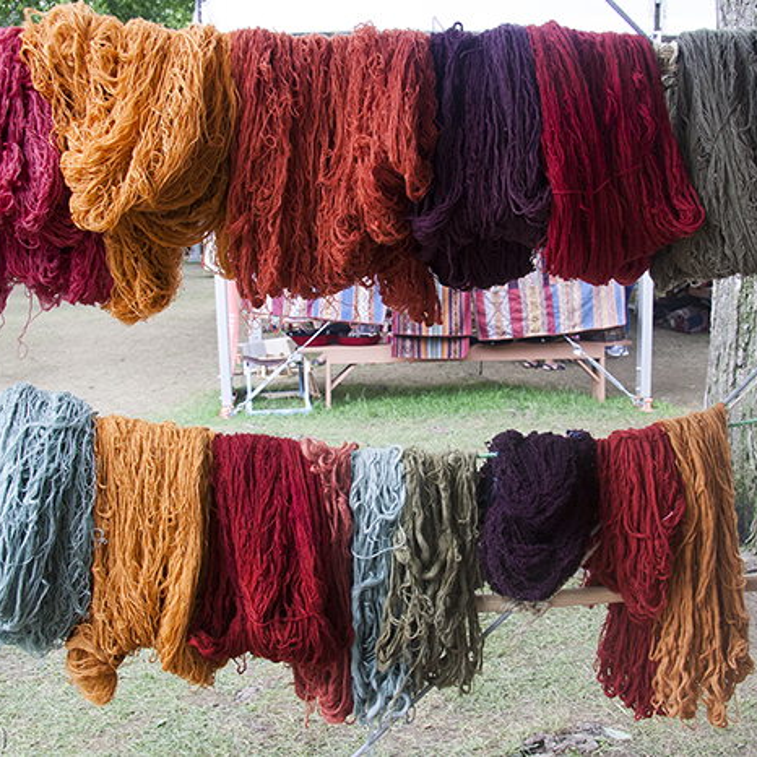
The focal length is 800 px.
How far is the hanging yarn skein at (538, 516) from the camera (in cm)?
141.5
